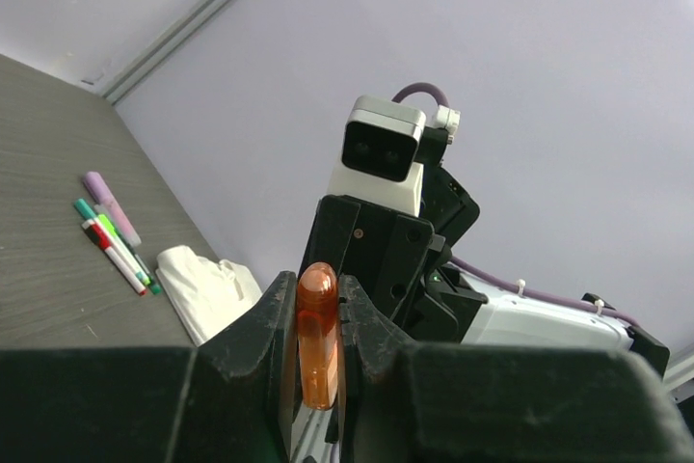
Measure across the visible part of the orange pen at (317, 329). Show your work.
True size ~ 4.9 cm
Opposite edges: (315, 263), (321, 409)
Apparent size = sqrt((321 - 315)**2 + (409 - 263)**2) = 146 px
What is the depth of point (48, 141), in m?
0.550
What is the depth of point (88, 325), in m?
0.409
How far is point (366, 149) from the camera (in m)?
0.239
